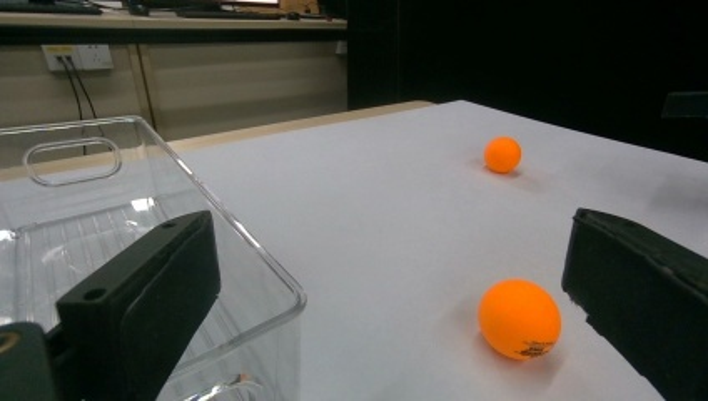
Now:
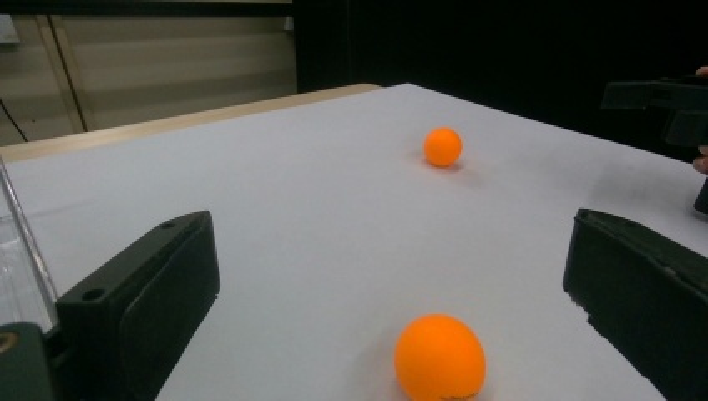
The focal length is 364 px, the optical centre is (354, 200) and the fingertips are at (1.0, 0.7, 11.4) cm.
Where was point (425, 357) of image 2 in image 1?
[508, 310]
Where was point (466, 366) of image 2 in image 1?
[545, 319]
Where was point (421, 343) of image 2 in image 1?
[504, 299]
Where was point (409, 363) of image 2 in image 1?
[492, 318]
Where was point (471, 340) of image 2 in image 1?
[547, 299]
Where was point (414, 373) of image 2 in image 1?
[498, 325]
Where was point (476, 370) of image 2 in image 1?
[554, 323]
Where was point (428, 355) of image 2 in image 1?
[510, 308]
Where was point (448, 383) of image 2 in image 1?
[530, 331]
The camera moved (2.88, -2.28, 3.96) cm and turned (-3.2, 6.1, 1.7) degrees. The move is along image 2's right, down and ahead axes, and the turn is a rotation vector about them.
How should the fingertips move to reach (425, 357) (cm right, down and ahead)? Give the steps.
Match in image 1: (508, 310)
Lens distortion: small
Without the rotation = (508, 310) rotated by (3.2, -6.1, -1.7) degrees = (465, 281)
Parallax in y = 281 - 357 = -76 px
Pixels from centre = 281 - 200 = 81 px
Depth = (focal length * move down - pixels from centre * move ahead) / parallax = (364 * (-2.28) - 81 * 3.96) / (-76) = (-829.92 - 320.76) / (-76) = -1150.68 / (-76) = 15.1 cm
Right of the camera = (x - centre x) * depth / focal length = (425 - 354) * 15.1 / 364 = 2.9 cm
Down from the camera = (y - centre y) * depth / focal length = (357 - 200) * 15.1 / 364 = 6.5 cm
Offset = (right, down, depth) - fingertips = (2.9, 6.5, 15.1) - (1.0, 0.7, 11.4) = (1.9, 5.8, 3.7) cm
Between the fingers? no
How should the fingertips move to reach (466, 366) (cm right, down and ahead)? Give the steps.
Match in image 1: (545, 319)
Lens distortion: small
Without the rotation = (545, 319) rotated by (3.2, -6.1, -1.7) degrees = (498, 287)
Parallax in y = 287 - 366 = -79 px
Pixels from centre = 287 - 200 = 87 px
Depth = (focal length * move down - pixels from centre * move ahead) / parallax = (364 * (-2.28) - 87 * 3.96) / (-79) = (-829.92 - 344.52) / (-79) = -1174.44 / (-79) = 14.9 cm
Right of the camera = (x - centre x) * depth / focal length = (466 - 354) * 14.9 / 364 = 4.6 cm
Down from the camera = (y - centre y) * depth / focal length = (366 - 200) * 14.9 / 364 = 6.8 cm
Offset = (right, down, depth) - fingertips = (4.6, 6.8, 14.9) - (1.0, 0.7, 11.4) = (3.6, 6.1, 3.5) cm
Between the fingers? no
